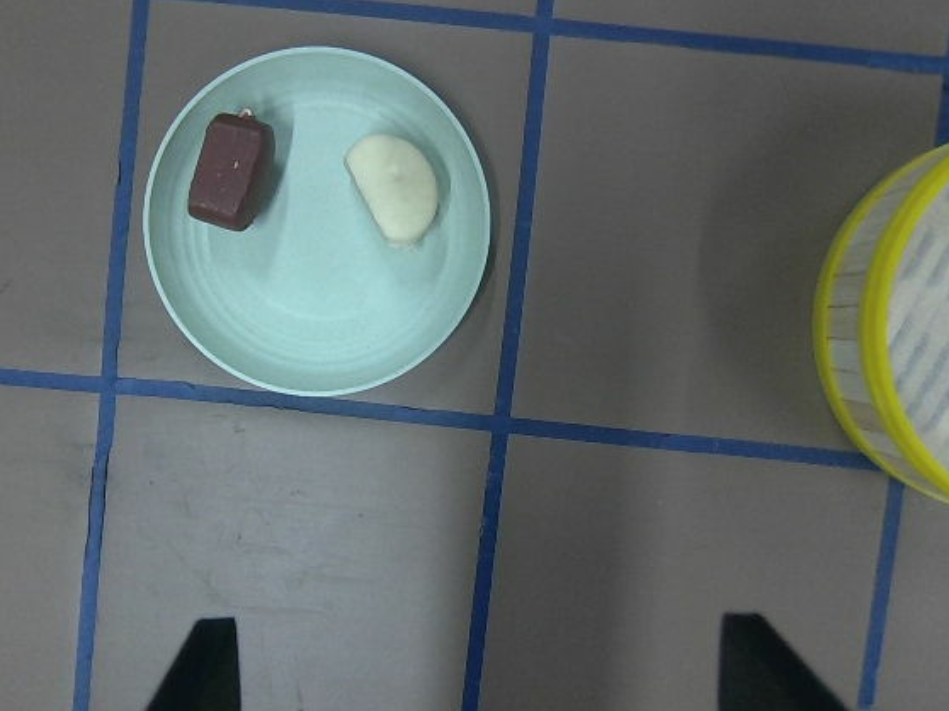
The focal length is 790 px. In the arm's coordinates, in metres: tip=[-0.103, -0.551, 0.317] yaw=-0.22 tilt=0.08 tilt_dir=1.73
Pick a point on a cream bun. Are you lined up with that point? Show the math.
Cream bun: at (397, 189)
Where the gripper would land: (449, 429)
Error right in the picture ≈ -0.029 m
Error up in the picture ≈ 0.139 m
Picture right, in the arm's axes = (cos(yaw), sin(yaw)) = (cos(-0.22), sin(-0.22)) = (0.976, -0.218)
Picture up, in the arm's axes = (-sin(yaw), cos(yaw)) = (0.218, 0.976)
Move = error right × picture right + error up × picture up = -0.029 × (0.976, -0.218) + 0.139 × (0.218, 0.976) = (0.002, 0.142) m
New position = tip + move = (-0.103, -0.551) + (0.002, 0.142) = (-0.101, -0.409) m
Length of the move = √(0.002² + 0.142²) = 0.142 m
Lined up (within 0.02 m)? 0.142 ≥ 0.02, so no
